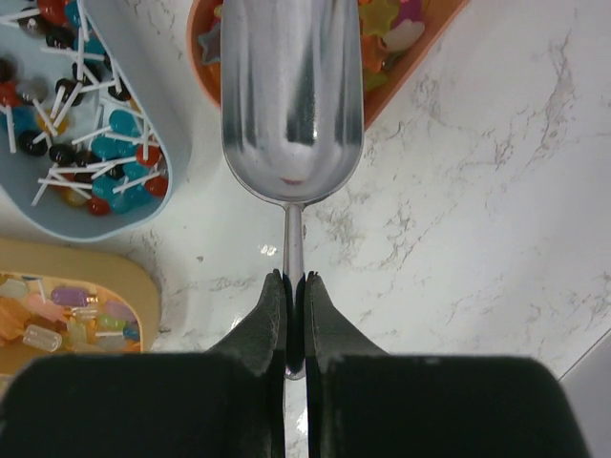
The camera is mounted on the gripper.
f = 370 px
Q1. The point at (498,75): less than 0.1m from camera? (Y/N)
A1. N

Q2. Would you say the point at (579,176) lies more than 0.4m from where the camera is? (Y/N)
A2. N

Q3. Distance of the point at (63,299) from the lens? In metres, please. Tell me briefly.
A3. 0.291m, roughly.

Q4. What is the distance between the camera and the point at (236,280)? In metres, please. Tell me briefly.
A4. It's about 0.293m away.

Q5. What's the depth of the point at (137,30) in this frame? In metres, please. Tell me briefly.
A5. I'd estimate 0.212m.

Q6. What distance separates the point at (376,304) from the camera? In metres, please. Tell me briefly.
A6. Estimated at 0.304m.

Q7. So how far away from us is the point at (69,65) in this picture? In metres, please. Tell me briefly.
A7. Somewhere near 0.216m.

